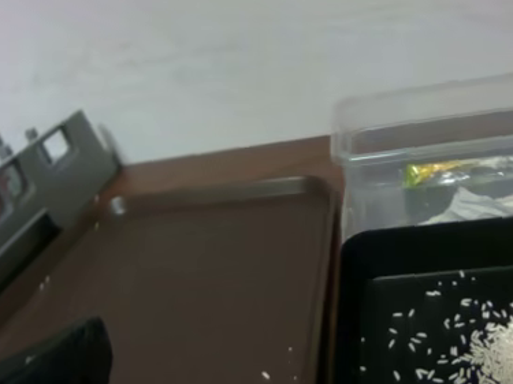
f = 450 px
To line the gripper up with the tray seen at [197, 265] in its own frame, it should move 12 cm left and 16 cm down.
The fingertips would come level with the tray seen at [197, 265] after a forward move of 27 cm.
